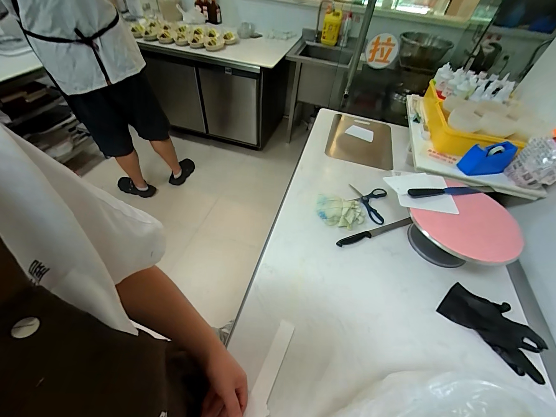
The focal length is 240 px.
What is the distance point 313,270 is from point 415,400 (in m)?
0.38

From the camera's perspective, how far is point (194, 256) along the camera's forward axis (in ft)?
7.51

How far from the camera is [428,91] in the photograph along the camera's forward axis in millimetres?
1091

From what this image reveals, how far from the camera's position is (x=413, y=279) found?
698 millimetres

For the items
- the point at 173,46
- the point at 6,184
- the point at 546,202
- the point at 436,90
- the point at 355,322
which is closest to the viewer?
the point at 6,184

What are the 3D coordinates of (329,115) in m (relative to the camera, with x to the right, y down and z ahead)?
(0.264, -0.478, 1.246)

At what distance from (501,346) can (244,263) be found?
1810 millimetres

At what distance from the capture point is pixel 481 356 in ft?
1.83

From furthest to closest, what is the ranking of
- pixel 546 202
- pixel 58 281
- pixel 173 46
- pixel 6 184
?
1. pixel 173 46
2. pixel 546 202
3. pixel 58 281
4. pixel 6 184

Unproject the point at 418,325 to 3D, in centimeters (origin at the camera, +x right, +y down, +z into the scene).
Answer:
(35.9, 30.0, 62.1)

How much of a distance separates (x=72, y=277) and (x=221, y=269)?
2066 millimetres

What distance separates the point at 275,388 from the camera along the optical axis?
1.650ft

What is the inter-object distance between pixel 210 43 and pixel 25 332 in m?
2.31

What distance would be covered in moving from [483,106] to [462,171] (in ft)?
0.88

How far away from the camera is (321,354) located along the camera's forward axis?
0.56 meters

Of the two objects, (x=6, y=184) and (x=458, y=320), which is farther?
(x=458, y=320)

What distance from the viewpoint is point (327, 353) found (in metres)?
0.56

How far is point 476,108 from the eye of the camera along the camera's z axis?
847mm

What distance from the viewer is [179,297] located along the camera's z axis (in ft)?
1.41

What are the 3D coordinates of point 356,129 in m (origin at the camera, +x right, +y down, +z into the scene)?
(0.387, -0.390, 1.205)

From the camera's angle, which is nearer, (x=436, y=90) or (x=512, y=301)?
(x=512, y=301)

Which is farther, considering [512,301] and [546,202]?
[546,202]

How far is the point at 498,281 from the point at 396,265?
0.858ft
